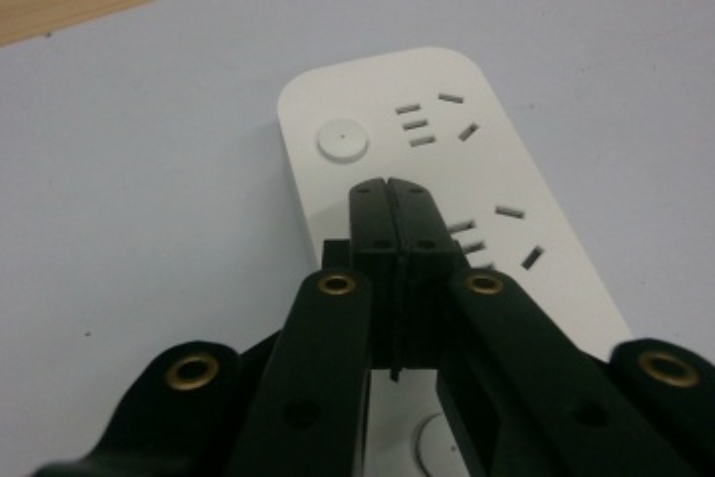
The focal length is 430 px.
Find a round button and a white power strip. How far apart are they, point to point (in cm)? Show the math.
Round button: at (340, 138), depth ≈ 12.4 cm
White power strip: at (396, 114), depth ≈ 13.0 cm
Gap across the image ≈ 1.9 cm
Depth gap = 13.0 - 12.4 = 0.6 cm
Straight-line distance = sqrt(gap across the image^2 + depth gap^2) = sqrt(1.9^2 + 0.6^2) = 2.0 cm
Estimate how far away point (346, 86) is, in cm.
13.4
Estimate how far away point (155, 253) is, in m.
0.144
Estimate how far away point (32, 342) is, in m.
0.131
